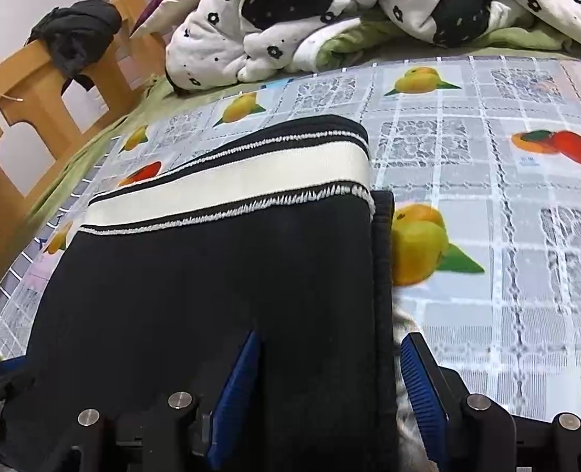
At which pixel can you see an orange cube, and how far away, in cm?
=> I don't see an orange cube.
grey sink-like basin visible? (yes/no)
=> No
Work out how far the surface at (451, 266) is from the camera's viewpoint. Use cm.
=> 16.7 centimeters
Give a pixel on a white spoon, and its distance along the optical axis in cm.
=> I'd need a view that shows the white spoon, and this one doesn't.
